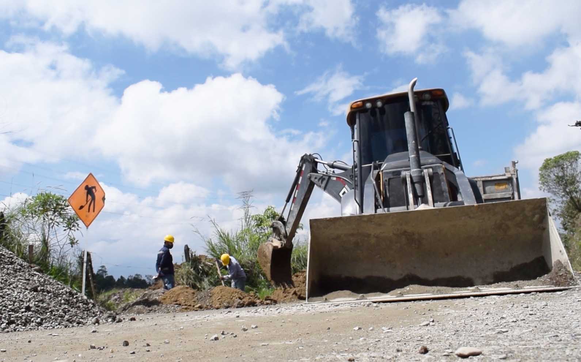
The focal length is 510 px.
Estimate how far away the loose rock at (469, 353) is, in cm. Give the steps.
Opposite edges: (454, 352), (482, 352)
Actual size ≈ 14.6 cm
Size in the image = 482 - 454 = 28 px
Depth = focal length · actual size / size in the image = 510 · 14.6 / 28 = 265.9 cm
